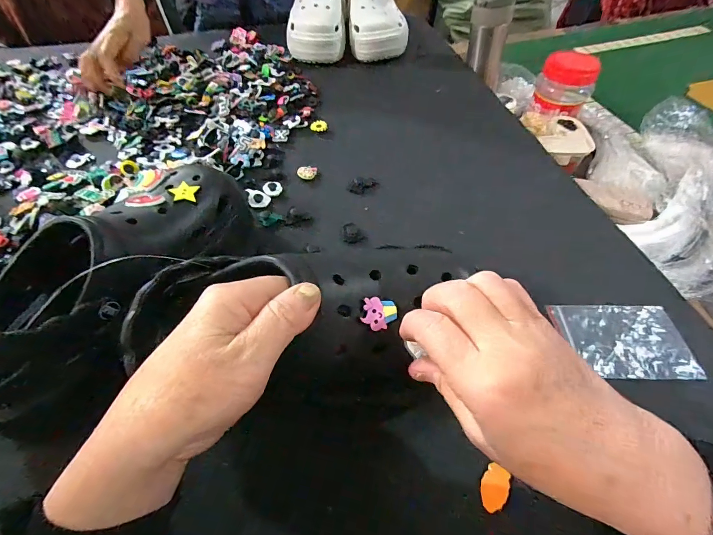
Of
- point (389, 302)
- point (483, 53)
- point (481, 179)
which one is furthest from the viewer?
point (483, 53)

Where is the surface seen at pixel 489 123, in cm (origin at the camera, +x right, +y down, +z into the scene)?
(20.3, -22.0, 52.6)

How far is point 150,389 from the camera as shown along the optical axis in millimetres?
150

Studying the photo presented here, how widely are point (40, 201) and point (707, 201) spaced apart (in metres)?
0.942

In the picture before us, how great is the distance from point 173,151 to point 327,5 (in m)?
0.389

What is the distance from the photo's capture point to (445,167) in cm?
47.0

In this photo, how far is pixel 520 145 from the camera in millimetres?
493

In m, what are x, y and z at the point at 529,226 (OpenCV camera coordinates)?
(0.210, -0.050, 0.415)

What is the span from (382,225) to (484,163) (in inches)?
7.42

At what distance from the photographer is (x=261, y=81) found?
0.586 meters

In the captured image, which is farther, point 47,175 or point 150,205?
point 47,175

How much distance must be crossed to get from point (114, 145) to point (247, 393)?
502 millimetres

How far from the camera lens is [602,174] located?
1.874ft

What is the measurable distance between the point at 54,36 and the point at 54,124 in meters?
0.992

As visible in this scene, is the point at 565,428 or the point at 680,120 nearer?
the point at 565,428

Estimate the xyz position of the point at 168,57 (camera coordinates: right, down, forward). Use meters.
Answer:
(-0.348, -0.390, 0.638)

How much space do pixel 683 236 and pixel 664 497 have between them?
53.4cm

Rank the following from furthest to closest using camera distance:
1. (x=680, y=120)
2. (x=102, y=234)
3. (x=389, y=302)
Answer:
1. (x=680, y=120)
2. (x=102, y=234)
3. (x=389, y=302)

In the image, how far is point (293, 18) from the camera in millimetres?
625

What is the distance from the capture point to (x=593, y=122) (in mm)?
663

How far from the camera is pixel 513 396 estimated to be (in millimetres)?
151

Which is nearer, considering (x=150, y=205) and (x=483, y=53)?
(x=150, y=205)

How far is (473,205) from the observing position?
438mm
